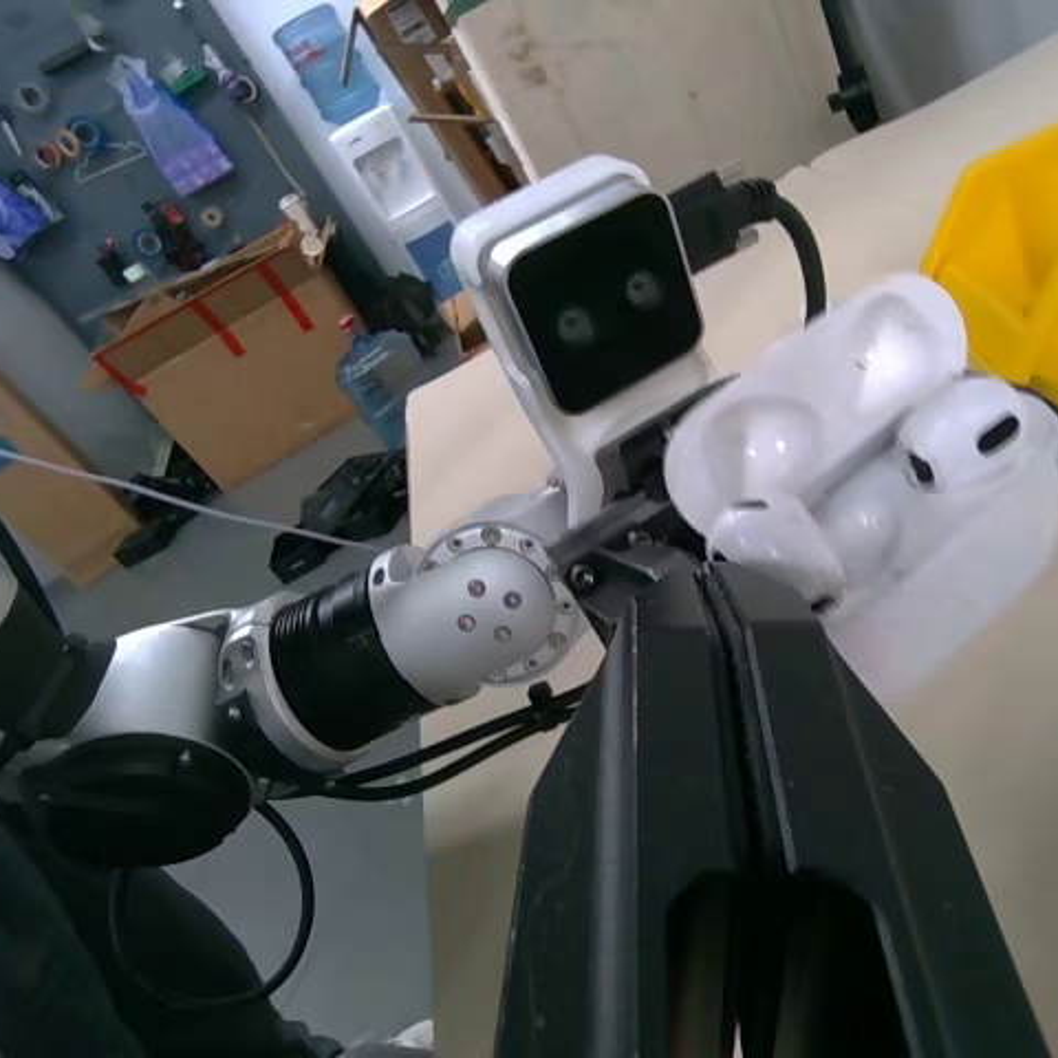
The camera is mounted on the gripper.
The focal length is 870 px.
- Depth to the earbud seen at (962, 439), please. [centimetres] Reply in plain English.
- 12.1 centimetres.
- Would a 4 centimetres slot accommodate the earbud seen at (962, 439) widthwise? Answer yes or no.
- Yes.
